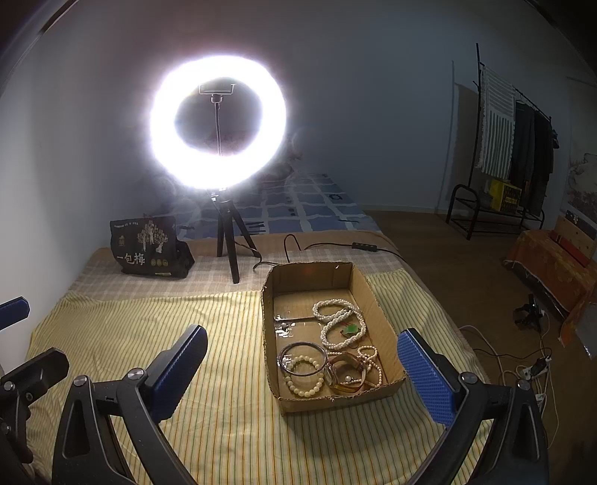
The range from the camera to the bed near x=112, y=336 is 324 millimetres.
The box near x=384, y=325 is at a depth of 320 millimetres.
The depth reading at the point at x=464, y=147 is 1604 millimetres.
